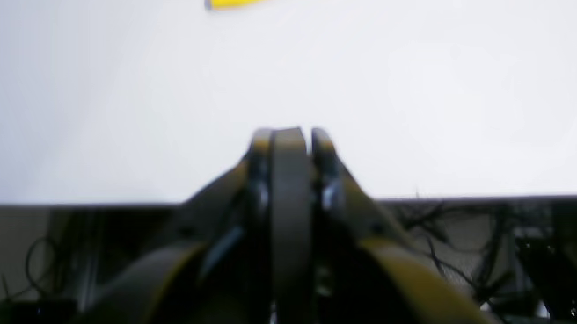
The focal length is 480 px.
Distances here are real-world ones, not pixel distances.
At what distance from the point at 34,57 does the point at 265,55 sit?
0.121 m

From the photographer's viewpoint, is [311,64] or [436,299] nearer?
[436,299]

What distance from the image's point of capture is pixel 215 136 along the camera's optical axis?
0.671 feet

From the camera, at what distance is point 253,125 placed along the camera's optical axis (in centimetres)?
20.2

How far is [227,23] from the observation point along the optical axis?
0.219 metres

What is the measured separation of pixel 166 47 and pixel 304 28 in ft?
0.215

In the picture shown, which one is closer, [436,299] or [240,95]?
[436,299]

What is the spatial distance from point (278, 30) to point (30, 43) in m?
0.131

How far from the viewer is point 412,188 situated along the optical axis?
181mm

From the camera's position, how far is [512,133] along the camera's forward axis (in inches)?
7.07

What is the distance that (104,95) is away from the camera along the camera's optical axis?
0.732ft

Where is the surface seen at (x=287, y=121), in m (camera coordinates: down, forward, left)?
(-0.017, 0.199, 0.001)

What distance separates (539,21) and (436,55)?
4.1cm

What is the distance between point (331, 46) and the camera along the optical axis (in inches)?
8.04

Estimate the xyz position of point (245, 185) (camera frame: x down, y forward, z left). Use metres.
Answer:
(0.005, 0.097, 0.009)

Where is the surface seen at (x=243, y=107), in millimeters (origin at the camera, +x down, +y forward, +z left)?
(-23, 205, 19)

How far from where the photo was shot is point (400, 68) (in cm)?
19.5

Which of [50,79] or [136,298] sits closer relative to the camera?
[136,298]

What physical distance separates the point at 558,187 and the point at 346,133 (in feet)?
0.259

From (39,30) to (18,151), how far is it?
65mm

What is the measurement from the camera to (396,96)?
0.631 feet
